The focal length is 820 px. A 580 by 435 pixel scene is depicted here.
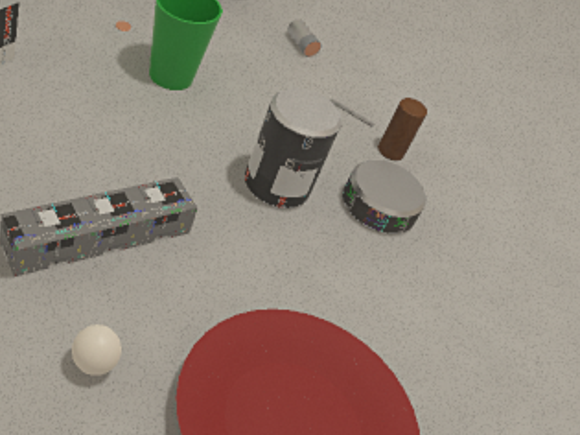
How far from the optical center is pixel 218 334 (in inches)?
27.95

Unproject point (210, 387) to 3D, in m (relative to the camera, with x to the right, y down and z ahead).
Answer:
(-0.066, 0.140, 0.683)

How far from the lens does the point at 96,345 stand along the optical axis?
2.110 feet

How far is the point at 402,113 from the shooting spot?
942 millimetres

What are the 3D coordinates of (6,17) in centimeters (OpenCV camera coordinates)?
(-30.7, -21.6, 85.2)

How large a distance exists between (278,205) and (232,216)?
53 mm

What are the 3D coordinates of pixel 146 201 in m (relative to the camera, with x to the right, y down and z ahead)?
(-0.135, -0.014, 0.764)

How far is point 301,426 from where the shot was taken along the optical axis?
0.69 m

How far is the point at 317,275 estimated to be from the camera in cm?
82.1

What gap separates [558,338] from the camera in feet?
2.84

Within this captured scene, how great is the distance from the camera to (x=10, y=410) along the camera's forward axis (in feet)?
2.05

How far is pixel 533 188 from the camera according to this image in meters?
1.03

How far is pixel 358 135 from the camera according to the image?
1000 millimetres
